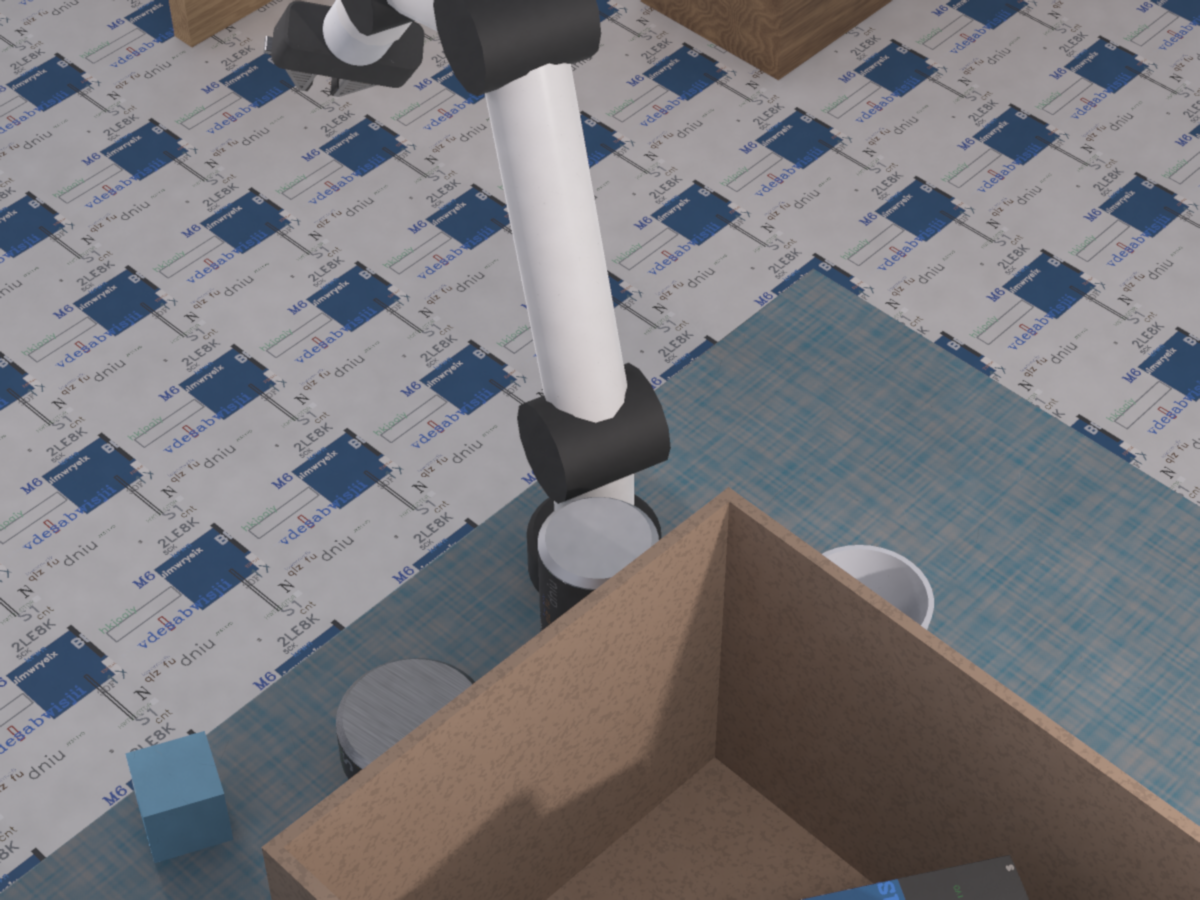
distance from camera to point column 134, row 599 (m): 2.24
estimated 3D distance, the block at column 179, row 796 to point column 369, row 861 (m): 0.20
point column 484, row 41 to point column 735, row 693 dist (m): 0.37
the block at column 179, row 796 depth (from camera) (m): 1.29
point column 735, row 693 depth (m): 1.30
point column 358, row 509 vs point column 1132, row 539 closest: point column 1132, row 539
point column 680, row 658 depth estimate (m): 1.25
